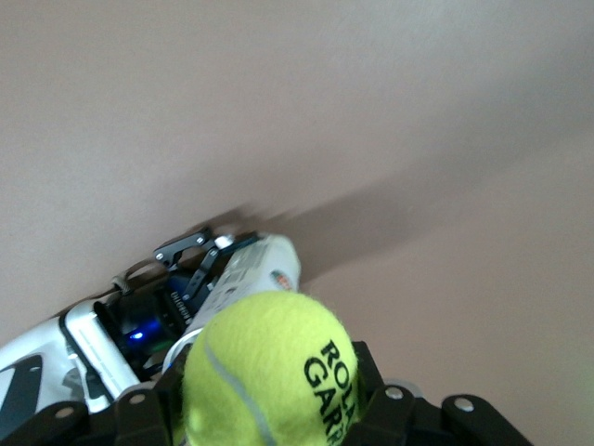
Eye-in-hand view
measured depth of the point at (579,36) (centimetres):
32.7
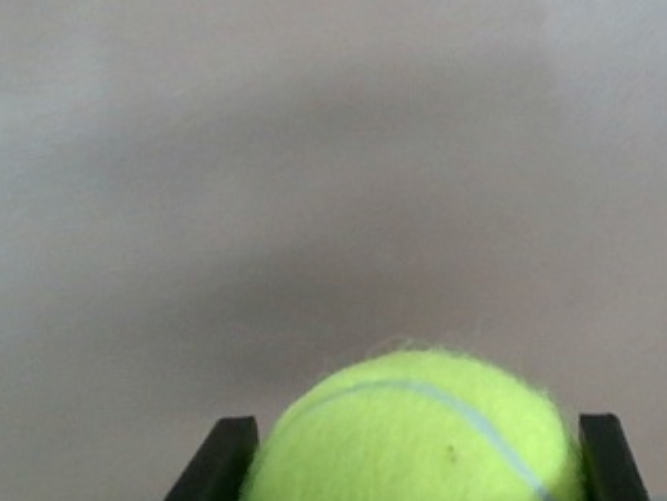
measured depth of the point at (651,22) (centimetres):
33.7
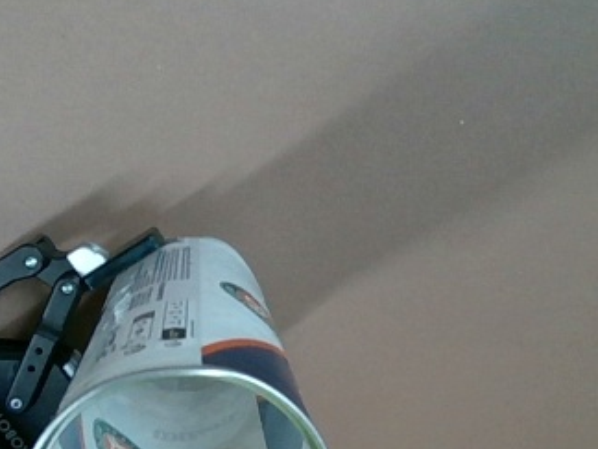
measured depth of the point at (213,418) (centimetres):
18.8
